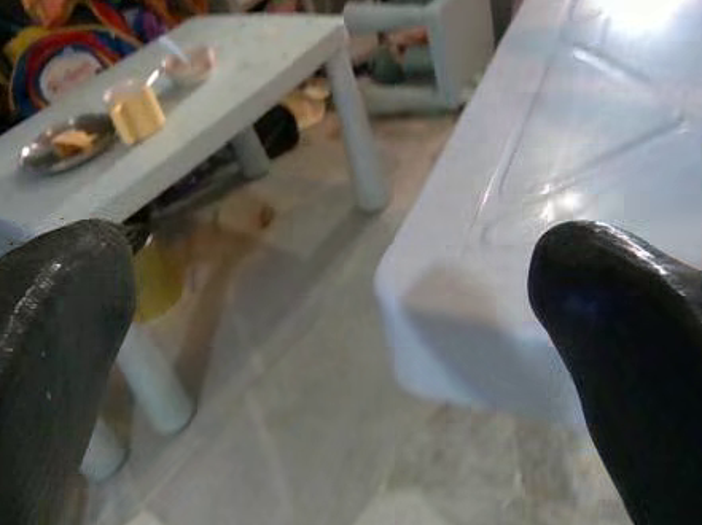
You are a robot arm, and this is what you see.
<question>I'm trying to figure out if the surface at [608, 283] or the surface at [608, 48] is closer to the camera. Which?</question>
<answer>The surface at [608, 283].</answer>
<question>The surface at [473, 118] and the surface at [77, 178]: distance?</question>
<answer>33.2 inches.</answer>
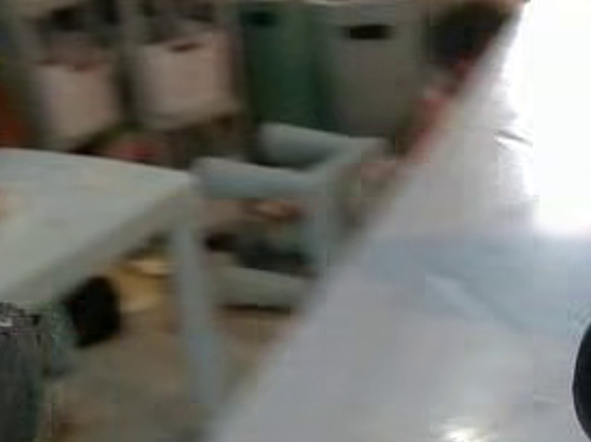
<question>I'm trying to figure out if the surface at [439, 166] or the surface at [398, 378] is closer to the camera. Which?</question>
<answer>The surface at [398, 378].</answer>
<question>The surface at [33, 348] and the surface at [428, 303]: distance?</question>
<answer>8.9 inches.</answer>
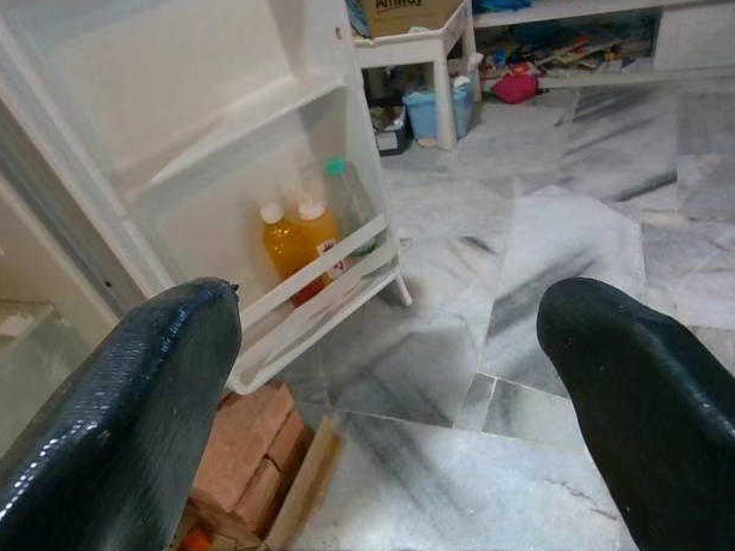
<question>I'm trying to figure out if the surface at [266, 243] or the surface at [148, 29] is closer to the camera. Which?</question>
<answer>The surface at [148, 29].</answer>
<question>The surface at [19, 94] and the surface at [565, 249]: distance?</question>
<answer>43.7 inches.</answer>
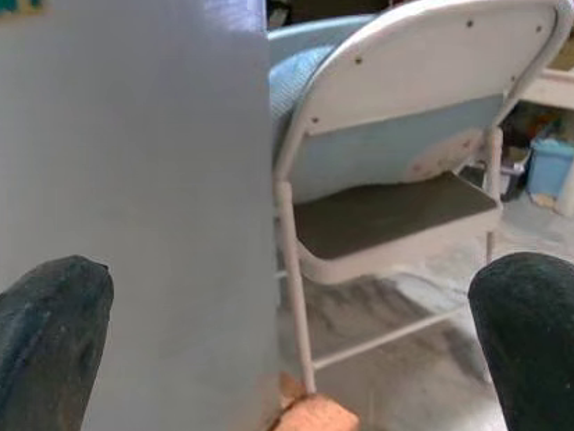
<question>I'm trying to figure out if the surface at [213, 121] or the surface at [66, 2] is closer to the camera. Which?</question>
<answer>The surface at [66, 2].</answer>
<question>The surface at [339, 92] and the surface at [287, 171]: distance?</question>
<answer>5.5 inches.</answer>
